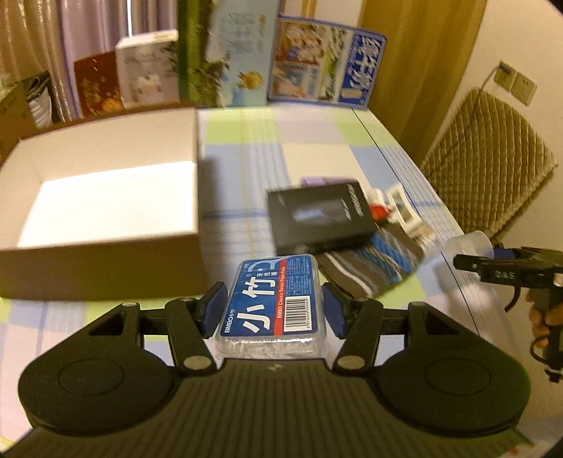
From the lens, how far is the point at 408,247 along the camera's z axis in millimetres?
327

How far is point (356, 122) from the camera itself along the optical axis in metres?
0.598

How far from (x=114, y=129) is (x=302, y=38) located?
44.3 centimetres

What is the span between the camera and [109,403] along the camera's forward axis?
0.039 meters

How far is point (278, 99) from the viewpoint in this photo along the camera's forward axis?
0.610 metres

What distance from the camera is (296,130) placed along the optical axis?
53.0cm

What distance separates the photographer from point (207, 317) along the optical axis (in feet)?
0.326

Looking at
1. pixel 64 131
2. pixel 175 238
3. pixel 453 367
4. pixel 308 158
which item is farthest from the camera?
pixel 308 158

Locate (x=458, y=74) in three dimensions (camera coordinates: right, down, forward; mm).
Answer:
(689, -556, 681)

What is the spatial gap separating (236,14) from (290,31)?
0.139 m

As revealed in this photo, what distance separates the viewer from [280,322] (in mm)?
106

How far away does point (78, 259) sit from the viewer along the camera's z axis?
0.186m

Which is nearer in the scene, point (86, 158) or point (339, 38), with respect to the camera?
point (86, 158)

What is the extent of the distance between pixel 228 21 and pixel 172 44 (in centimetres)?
12.1

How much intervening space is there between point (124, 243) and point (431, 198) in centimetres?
50.5

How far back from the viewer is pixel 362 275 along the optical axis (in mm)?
290

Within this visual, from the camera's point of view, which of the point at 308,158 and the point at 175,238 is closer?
the point at 175,238

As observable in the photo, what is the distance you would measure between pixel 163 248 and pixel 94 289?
0.120 m

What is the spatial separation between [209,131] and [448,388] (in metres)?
0.532

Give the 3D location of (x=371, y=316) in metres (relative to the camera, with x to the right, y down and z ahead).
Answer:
(0.034, 0.033, 0.083)

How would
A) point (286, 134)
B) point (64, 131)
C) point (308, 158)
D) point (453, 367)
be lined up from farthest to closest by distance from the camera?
point (286, 134)
point (308, 158)
point (64, 131)
point (453, 367)

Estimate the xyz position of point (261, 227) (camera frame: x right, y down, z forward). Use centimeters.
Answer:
(-1.9, 0.6, 35.8)

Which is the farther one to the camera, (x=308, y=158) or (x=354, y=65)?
(x=354, y=65)
